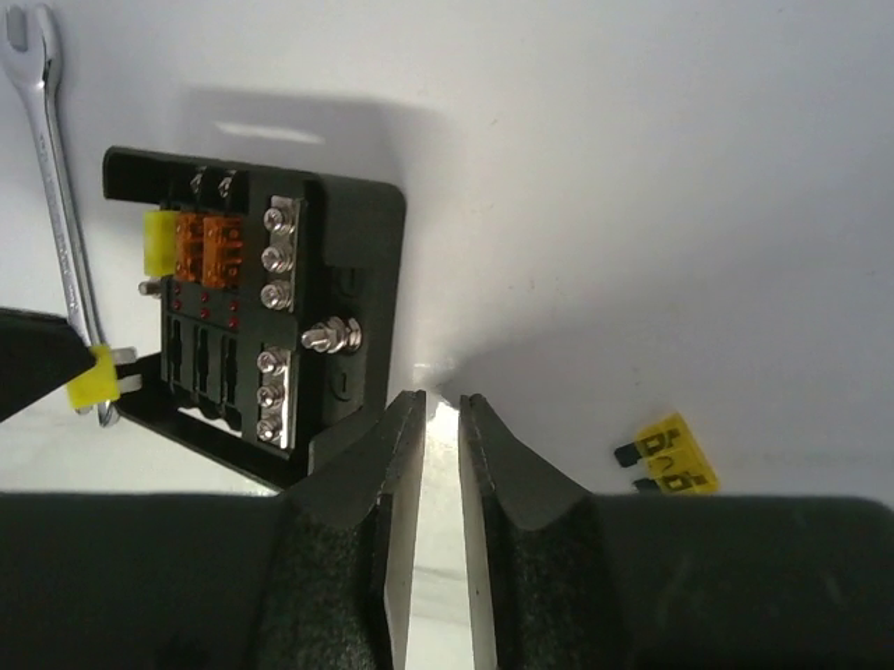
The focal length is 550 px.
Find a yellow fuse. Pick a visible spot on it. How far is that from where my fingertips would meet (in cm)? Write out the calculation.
Where the fingertips would meet: at (429, 405), depth ~ 14.9 cm
Yellow fuse: at (159, 224), depth ~ 15.6 cm
Ahead = object depth - fingertip depth = 15.6 - 14.9 = 0.7 cm
Right of the fingertips ~ -7.8 cm
Down from the fingertips ~ -5.1 cm
Total distance = sqrt(ahead**2 + right**2 + down**2) = sqrt(0.7**2 + (-7.8)**2 + (-5.1)**2) = 9.3 cm
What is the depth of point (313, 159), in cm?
16.4
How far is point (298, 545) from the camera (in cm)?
3.8
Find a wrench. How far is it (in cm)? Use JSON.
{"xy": [30, 41], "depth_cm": 22.0}
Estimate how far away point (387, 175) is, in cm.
15.2
